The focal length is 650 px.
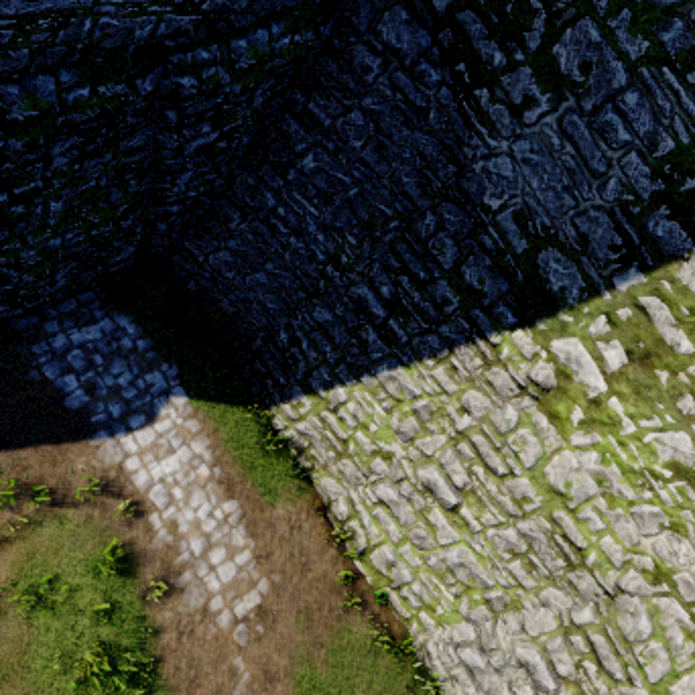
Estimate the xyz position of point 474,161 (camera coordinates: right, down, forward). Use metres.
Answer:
(2.02, -2.99, 10.04)

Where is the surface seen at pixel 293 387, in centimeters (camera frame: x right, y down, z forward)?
(-107, 71, 1310)

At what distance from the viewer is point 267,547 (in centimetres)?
1268

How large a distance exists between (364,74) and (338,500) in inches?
330

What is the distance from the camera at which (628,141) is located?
8653 millimetres

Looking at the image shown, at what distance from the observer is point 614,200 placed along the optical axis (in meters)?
9.10

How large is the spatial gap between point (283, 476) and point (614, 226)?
25.8 ft

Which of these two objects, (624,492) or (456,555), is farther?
(456,555)

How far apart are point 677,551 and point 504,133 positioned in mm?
7283

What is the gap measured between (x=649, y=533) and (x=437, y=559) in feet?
12.9

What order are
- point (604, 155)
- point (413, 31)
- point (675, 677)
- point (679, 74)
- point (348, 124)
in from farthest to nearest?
point (675, 677), point (348, 124), point (413, 31), point (604, 155), point (679, 74)

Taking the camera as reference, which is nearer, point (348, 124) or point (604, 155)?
point (604, 155)

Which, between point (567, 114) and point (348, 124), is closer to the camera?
point (567, 114)

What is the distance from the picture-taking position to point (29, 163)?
796cm

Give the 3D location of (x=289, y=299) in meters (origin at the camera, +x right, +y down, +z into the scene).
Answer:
(-1.12, -0.99, 12.62)

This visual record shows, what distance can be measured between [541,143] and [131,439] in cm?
843

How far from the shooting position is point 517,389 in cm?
1119

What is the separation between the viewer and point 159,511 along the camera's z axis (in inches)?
457

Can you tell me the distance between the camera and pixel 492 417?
11.5 m

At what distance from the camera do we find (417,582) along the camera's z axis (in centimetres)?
1356

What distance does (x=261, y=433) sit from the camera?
13.3m

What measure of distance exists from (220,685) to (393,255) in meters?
7.66

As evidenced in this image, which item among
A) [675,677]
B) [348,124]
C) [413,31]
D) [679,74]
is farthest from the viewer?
[675,677]
